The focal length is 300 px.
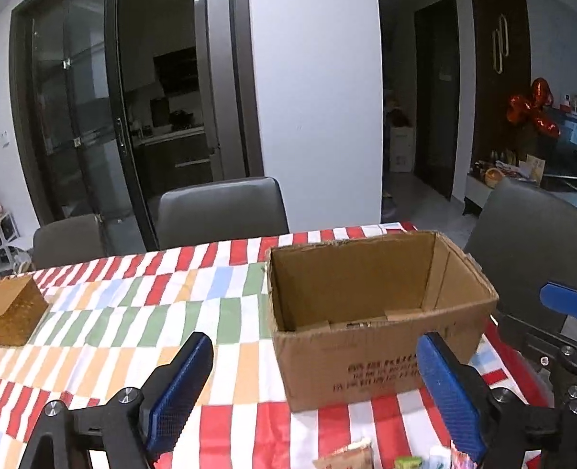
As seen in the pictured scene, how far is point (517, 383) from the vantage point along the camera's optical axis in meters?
0.272

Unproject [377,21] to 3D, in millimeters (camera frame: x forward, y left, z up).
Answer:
(1068, -385, 1012)

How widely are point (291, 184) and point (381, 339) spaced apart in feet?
4.136

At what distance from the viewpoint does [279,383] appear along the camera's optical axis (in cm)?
35.2

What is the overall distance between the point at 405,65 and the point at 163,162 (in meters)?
3.172

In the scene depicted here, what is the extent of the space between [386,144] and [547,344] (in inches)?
146.83

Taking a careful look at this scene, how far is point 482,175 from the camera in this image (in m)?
1.979

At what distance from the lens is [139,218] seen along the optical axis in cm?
158.0

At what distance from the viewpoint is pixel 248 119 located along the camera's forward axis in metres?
1.294

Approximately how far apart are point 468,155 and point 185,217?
2.410 metres

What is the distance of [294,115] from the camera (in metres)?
1.289

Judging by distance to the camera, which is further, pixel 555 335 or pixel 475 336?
pixel 475 336

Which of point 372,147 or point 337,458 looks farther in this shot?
point 372,147

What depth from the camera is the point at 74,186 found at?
1.484 m

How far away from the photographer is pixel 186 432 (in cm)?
29.0

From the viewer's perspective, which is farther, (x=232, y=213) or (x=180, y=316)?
(x=232, y=213)

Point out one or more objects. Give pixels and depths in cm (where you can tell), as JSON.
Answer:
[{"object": "open brown cardboard box", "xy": [381, 314]}, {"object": "striped tablecloth", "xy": [127, 314], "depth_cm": 50.1}]

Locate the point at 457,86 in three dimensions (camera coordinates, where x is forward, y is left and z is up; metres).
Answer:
(2.127, -1.502, 1.403)
